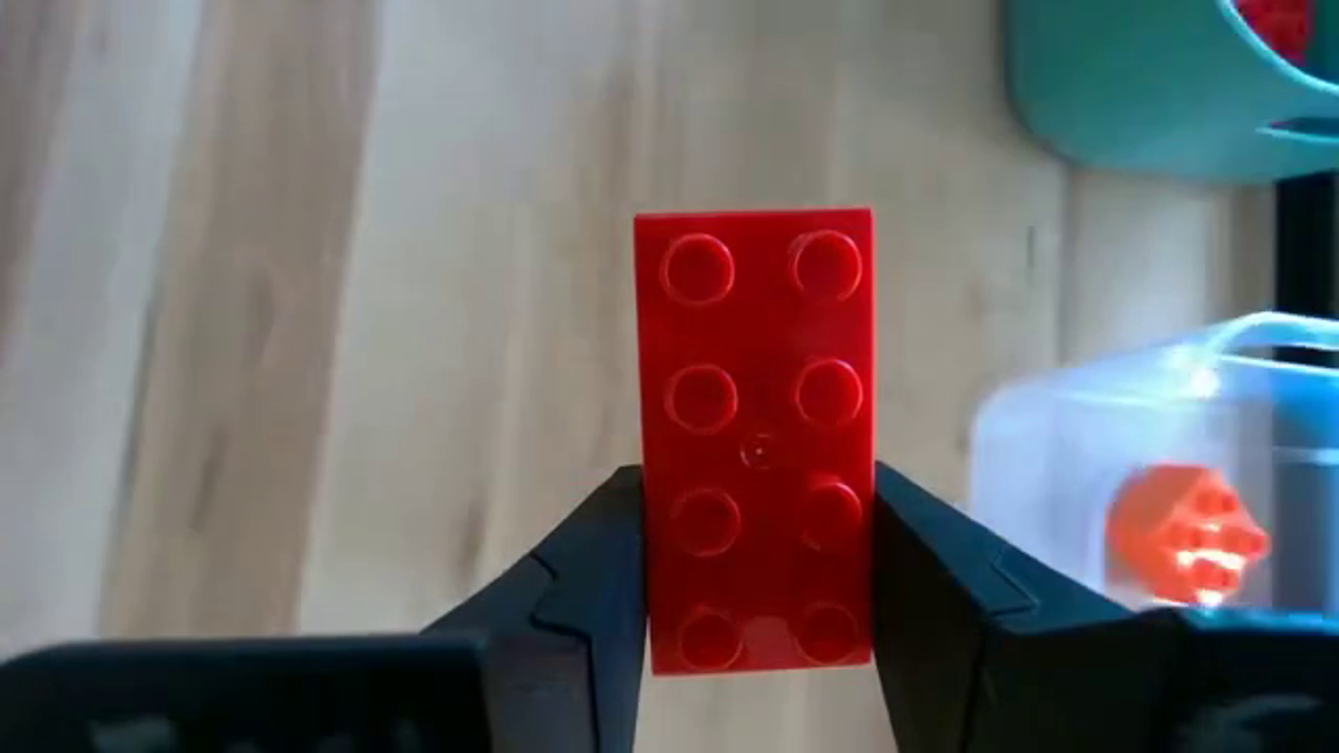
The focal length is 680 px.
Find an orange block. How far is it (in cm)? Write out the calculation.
Pixel: (1187, 540)
Edge pixels: (1138, 578), (1233, 489)
Size in the image = √((1233 − 1138)² + (578 − 489)²) = 130 px
Physical size ≈ 4.0 cm
Distance = focal length × physical size ÷ size in the image = 680 × 4.0 ÷ 130 = 20.9 cm
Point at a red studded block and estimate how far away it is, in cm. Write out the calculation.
Pixel: (756, 281)
Edge pixels: (753, 214), (768, 668)
Size in the image = √((768 − 753)² + (668 − 214)²) = 454 px
Physical size ≈ 6.0 cm
Distance = focal length × physical size ÷ size in the image = 680 × 6.0 ÷ 454 = 9.0 cm
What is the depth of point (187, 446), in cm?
17.1
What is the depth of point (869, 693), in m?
0.210
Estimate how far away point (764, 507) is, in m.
0.089
